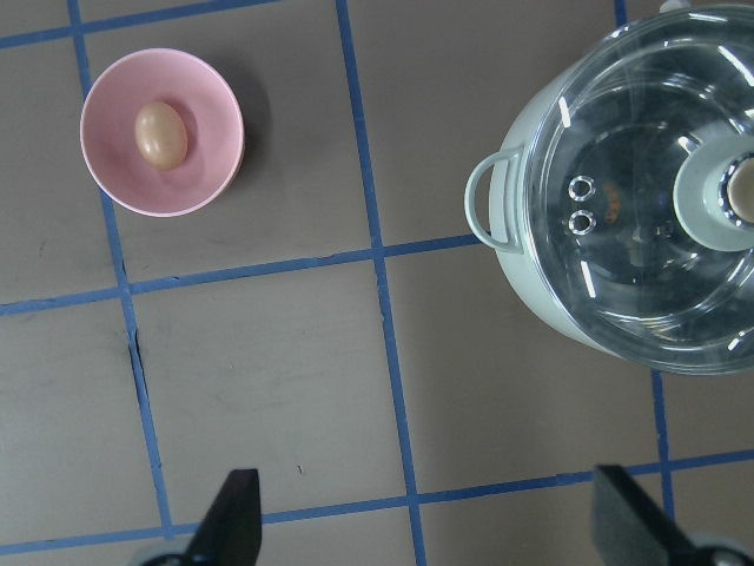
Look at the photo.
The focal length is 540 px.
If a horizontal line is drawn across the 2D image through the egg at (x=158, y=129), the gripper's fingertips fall below it.
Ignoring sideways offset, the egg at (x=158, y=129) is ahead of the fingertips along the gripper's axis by 33.1 cm.
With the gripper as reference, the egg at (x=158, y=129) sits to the left.
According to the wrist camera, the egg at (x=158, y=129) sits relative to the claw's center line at 15.9 cm up.
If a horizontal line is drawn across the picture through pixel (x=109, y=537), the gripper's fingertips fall above it.
